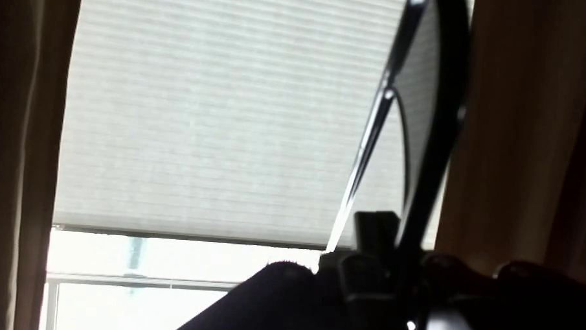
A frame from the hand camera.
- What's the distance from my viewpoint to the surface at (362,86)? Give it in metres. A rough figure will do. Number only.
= 1.10
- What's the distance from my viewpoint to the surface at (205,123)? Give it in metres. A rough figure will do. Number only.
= 1.03
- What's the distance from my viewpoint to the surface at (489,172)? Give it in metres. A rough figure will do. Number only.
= 1.05
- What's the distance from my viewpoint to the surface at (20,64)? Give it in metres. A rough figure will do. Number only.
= 0.77
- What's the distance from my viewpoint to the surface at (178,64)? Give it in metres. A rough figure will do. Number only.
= 0.99
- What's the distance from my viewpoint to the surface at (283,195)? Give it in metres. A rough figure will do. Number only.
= 1.10
